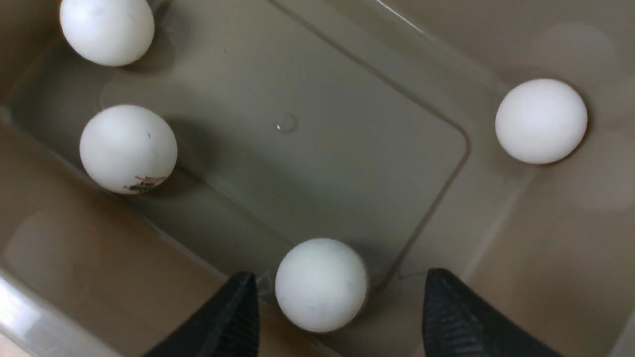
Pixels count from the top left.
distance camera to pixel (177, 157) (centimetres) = 22
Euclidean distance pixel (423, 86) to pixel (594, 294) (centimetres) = 13
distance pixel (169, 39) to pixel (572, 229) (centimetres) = 21
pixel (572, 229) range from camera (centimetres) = 19
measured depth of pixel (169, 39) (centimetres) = 23
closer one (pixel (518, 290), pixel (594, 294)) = pixel (594, 294)
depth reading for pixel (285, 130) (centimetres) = 23
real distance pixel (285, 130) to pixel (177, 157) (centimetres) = 5
